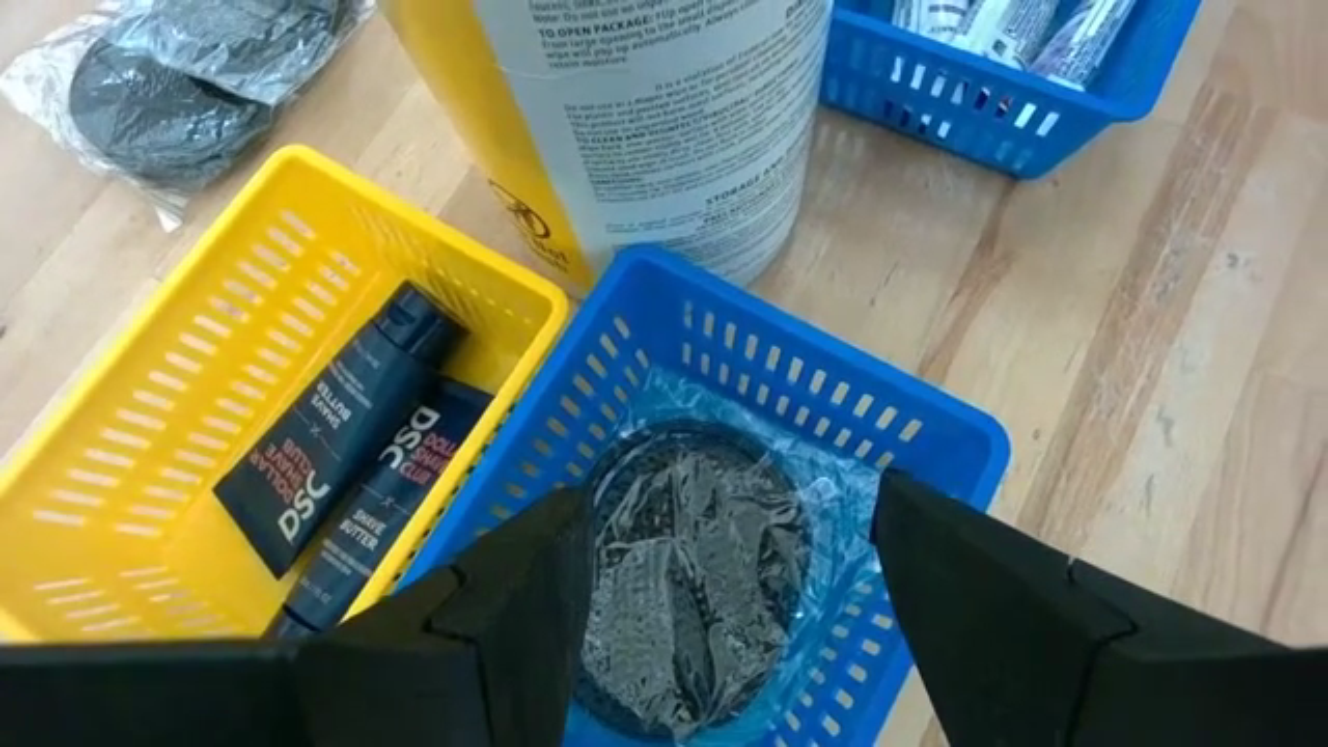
To group a napkin with the dark bottle at 301,465, which side of the photo, left or right, should it be placed on?
Left
Rotating the image by a half turn, which half holds the blue basket at 947,96, right or left?
Left
After a horizontal flip (left swapped with right), which half of the image would the dark bottle at 301,465 be in, left or right?
Right
Someone directly behind the camera, looking where it looks, wants to face the blue basket at 947,96. Should they turn left or right?
Right
